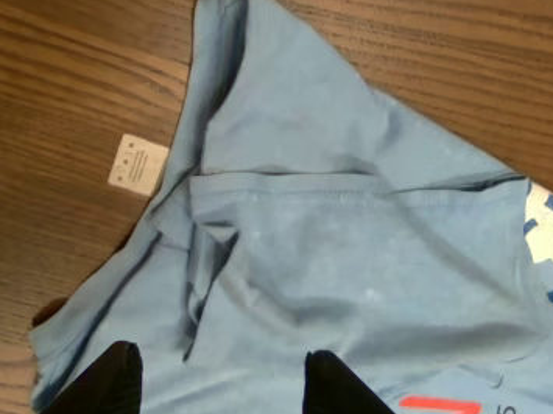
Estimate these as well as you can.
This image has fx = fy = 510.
Distance from the end of the fingers to the light blue T-shirt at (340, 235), please. Answer in centimetres. Say it as you would aloud.
Answer: nineteen centimetres
